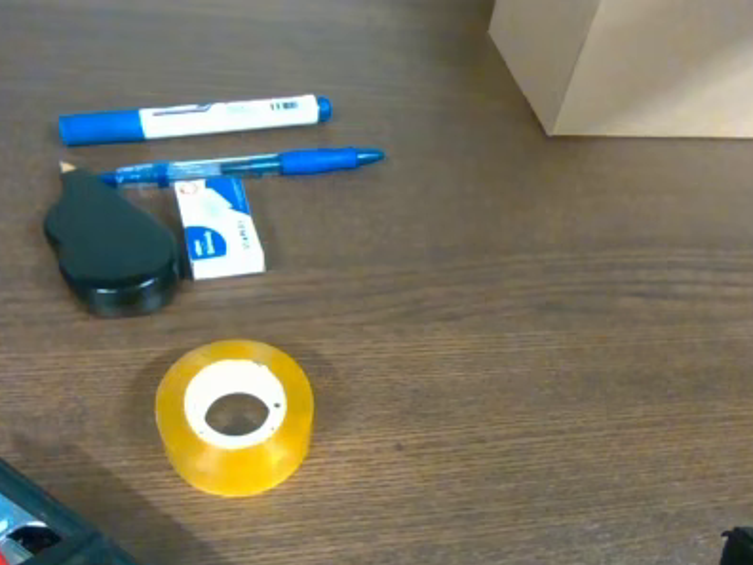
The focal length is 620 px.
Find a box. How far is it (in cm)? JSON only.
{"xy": [634, 67], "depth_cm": 36.0}
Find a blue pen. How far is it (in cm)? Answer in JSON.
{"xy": [299, 162], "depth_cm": 31.9}
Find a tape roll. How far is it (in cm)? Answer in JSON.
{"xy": [236, 465], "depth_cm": 20.7}
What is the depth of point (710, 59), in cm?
36.6
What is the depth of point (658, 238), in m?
0.345
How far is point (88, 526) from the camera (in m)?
0.190
